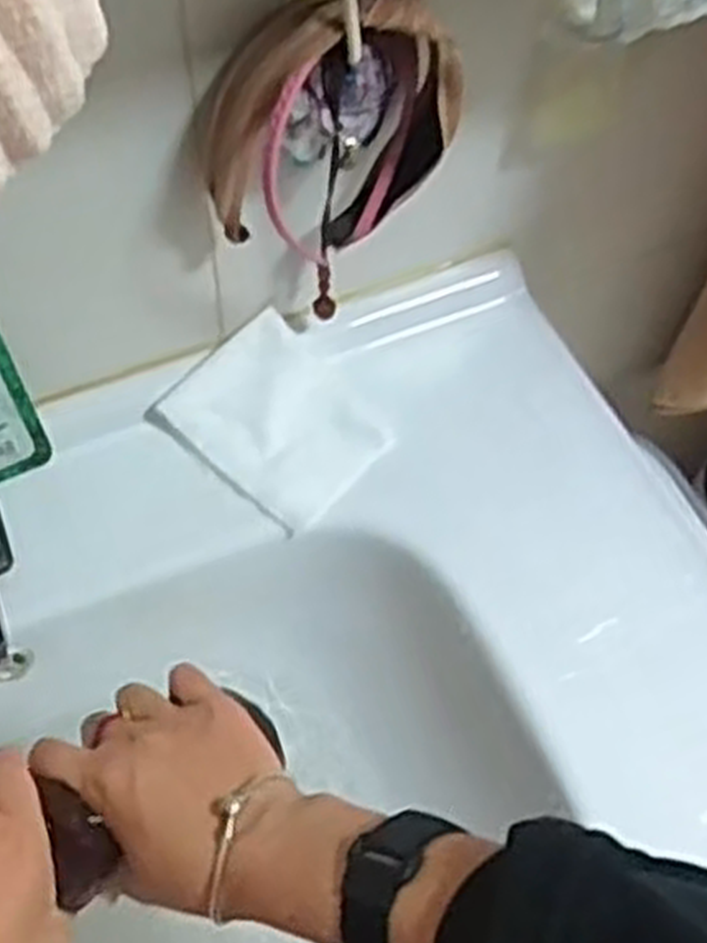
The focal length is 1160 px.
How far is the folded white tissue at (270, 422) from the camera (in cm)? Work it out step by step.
Edge pixels: (207, 356), (347, 492)
Real span: about 12.0 cm
Apparent span = sqrt((347 - 207)^2 + (492 - 356)^2) = 195 px
Depth = focal length * real span / apparent span = 1160 * 12.0 / 195 = 71.4 cm
